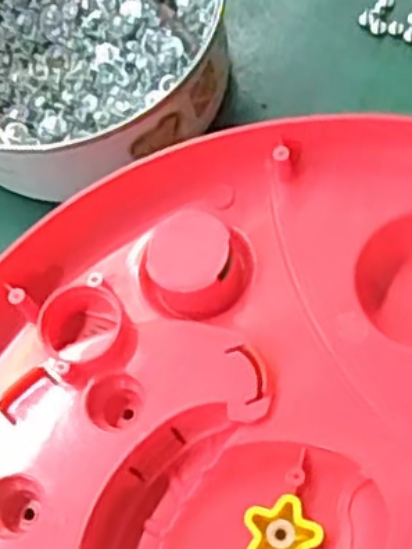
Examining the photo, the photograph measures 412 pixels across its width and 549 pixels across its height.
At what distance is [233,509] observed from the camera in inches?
11.57

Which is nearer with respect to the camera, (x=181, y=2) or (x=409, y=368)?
(x=409, y=368)

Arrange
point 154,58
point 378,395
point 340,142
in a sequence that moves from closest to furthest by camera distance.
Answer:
point 378,395
point 340,142
point 154,58

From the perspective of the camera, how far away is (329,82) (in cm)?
39.1

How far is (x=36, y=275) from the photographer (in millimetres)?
330

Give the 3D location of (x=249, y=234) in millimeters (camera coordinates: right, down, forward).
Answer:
(17, -15, 329)

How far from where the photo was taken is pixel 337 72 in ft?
1.283

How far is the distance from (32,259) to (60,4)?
149 millimetres

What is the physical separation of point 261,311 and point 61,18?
189 mm

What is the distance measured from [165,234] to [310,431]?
0.088m

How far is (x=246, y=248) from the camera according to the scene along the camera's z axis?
1.075 feet

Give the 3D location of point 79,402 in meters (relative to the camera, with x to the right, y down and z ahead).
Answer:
(-0.046, 0.047, 0.312)

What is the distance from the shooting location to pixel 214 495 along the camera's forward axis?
29.6 centimetres

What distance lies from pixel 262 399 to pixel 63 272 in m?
0.097

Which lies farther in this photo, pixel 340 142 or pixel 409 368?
pixel 340 142

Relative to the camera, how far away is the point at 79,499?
0.981 feet

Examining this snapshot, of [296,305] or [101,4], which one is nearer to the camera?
[296,305]

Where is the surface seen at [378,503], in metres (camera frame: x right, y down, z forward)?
(0.058, 0.077, 0.281)

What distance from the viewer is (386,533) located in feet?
0.904

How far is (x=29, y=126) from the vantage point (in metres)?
0.388

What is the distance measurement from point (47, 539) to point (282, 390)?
97mm

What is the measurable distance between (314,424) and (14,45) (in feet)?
0.769

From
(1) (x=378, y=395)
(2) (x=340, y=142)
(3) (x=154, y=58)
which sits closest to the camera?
(1) (x=378, y=395)
